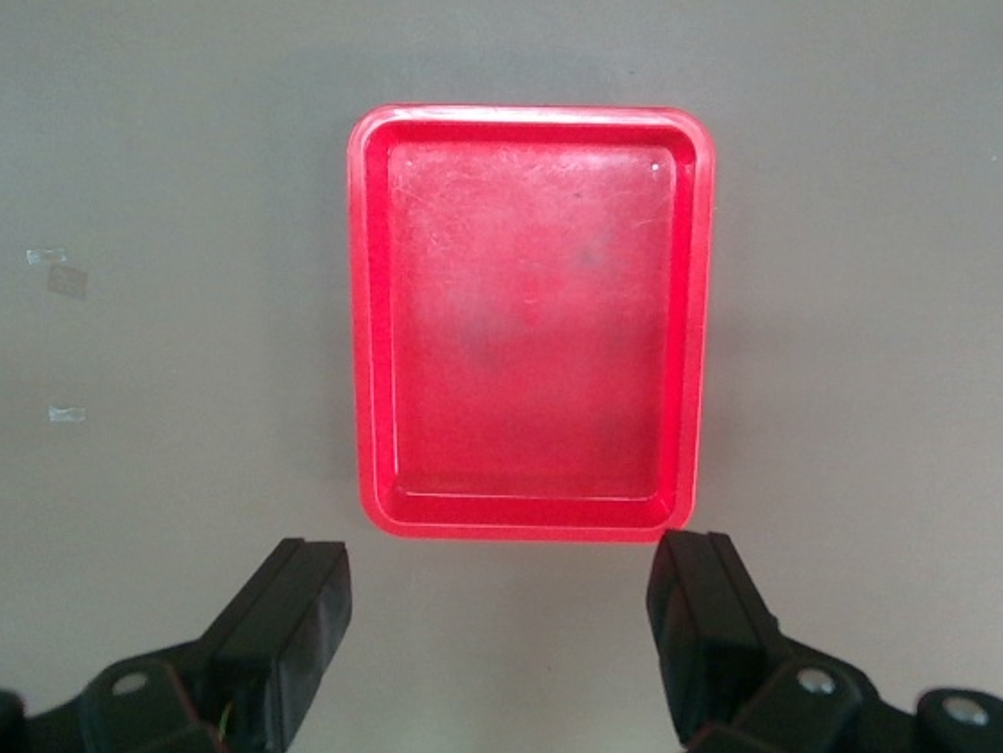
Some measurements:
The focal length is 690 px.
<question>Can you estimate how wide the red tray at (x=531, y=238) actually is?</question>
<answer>That'd be about 0.263 m.</answer>
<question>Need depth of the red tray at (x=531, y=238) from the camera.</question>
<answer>I'd estimate 0.536 m.</answer>
